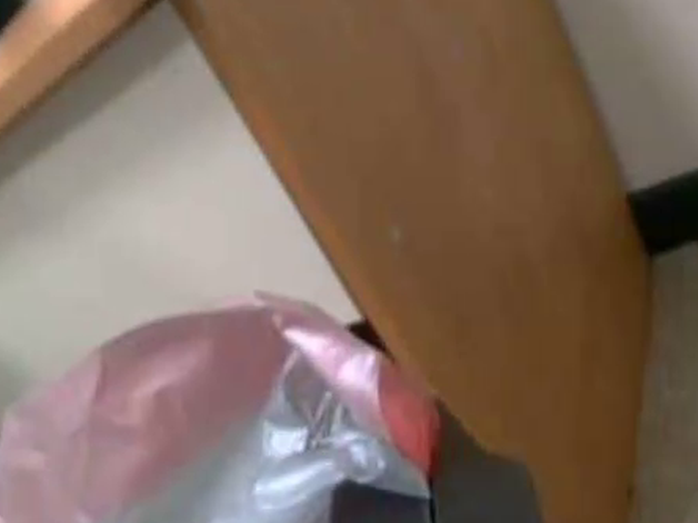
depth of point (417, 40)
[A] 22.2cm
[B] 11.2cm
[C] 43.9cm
[C]
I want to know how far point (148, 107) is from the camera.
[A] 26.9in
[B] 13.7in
[B]
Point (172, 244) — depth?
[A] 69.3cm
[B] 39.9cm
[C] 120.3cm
[B]
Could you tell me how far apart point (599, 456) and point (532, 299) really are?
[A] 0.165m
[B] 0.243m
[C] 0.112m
[C]
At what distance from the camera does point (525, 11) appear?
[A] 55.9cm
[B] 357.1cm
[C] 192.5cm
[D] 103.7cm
[A]
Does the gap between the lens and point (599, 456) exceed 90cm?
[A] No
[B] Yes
[A]
